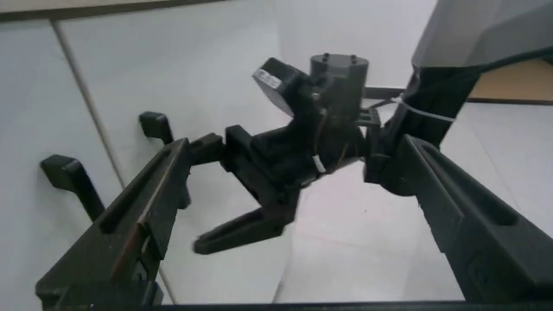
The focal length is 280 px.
[request] Quick one: depth of the spot at x=292, y=101?
[1] 9 in [2] 5 in
[reply] [1]
[request] Checking: how far is the spot at x=131, y=116 from my camera right now?
[1] 10 in [2] 16 in
[reply] [1]
[request] Note to self: check how much farther the spot at x=106, y=162 is from the camera than the spot at x=438, y=217.
[1] 6 in [2] 8 in
[reply] [1]
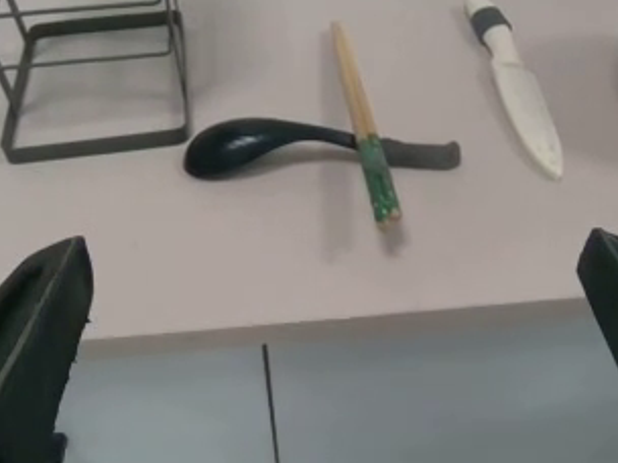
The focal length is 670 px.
[request] Quick one: depth of the spot at x=208, y=461?
[1] 4 in [2] 39 in [3] 19 in [4] 9 in
[reply] [3]
[request] Checking: how far is the spot at x=43, y=9 from my camera right now?
[1] 22 in [2] 14 in
[reply] [1]
[request] Note to self: check how much farther the spot at x=521, y=5 is from the camera than the spot at x=486, y=139.
[1] 11 in [2] 2 in [3] 5 in
[reply] [3]
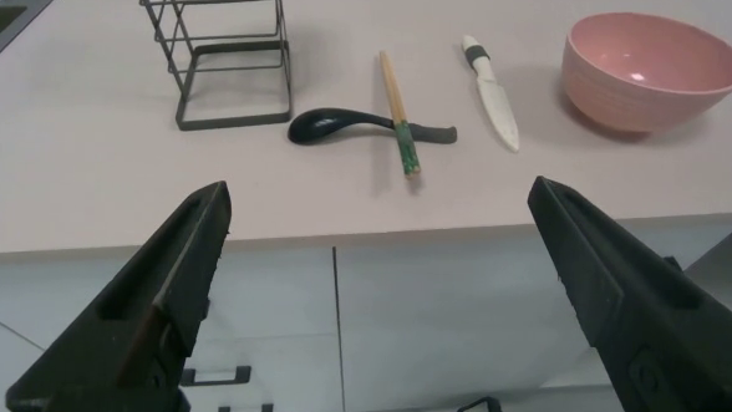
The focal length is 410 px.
[request] Quick one: depth of the spot at x=186, y=331?
[1] 7 in [2] 22 in [3] 12 in [4] 4 in
[reply] [4]
[request] Checking: how far is the spot at x=320, y=62 from my camera right now?
[1] 20 in [2] 32 in [3] 8 in [4] 12 in
[reply] [1]
[request] Note to self: check how much farther the spot at x=9, y=366 is from the camera than the spot at x=665, y=356.
[1] 18 in [2] 32 in
[reply] [1]
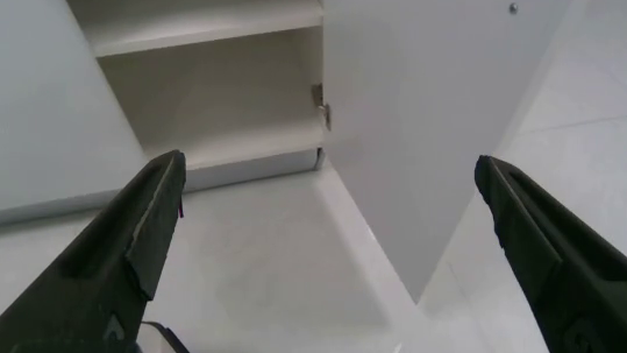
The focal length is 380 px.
[request] Quick one: depth of the spot at x=598, y=157?
[1] 9 in [2] 20 in [3] 87 in [4] 41 in
[reply] [4]
[request] Checking: how far is the spot at x=378, y=219 from my camera right now?
[1] 27 in [2] 96 in [3] 41 in [4] 63 in
[reply] [1]
[request] Note to self: check how much farther the spot at x=227, y=47 is from the camera than the spot at x=282, y=302.
[1] 11 in [2] 46 in [3] 23 in
[reply] [1]
